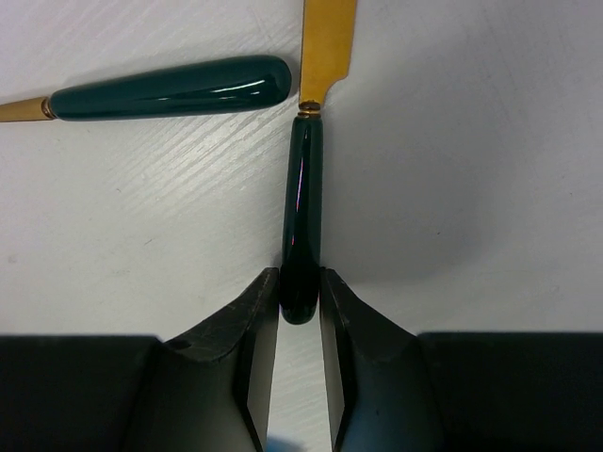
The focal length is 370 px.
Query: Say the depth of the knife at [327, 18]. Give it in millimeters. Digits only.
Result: 112
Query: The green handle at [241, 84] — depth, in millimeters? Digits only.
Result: 115
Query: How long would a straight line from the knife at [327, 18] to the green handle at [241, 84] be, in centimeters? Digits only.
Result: 3.3
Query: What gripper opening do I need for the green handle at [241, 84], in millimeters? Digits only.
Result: 15
